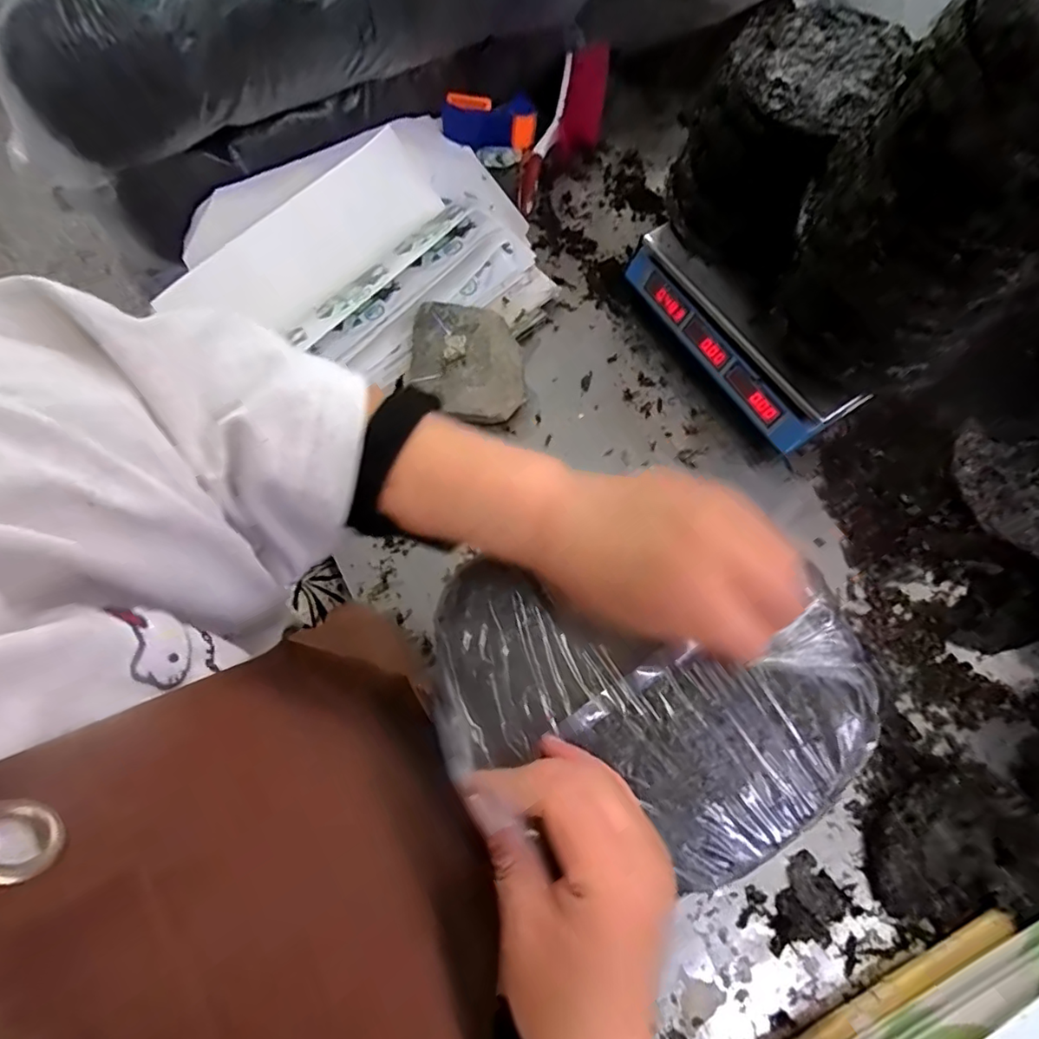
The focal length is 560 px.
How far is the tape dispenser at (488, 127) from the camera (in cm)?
89.1
